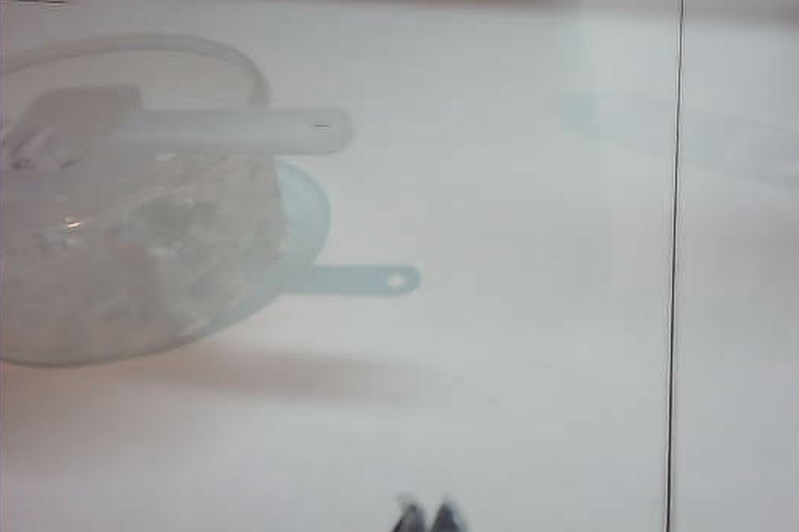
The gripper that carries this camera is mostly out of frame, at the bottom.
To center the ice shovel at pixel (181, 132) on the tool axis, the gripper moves 4.6 inches left and 0.9 inches down.
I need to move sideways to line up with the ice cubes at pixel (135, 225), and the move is 4.9 inches left.
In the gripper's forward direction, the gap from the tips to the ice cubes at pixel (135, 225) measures 6.2 inches.
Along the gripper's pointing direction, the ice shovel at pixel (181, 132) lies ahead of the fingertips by 7.4 inches.
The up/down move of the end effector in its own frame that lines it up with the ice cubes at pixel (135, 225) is 1.8 inches down.
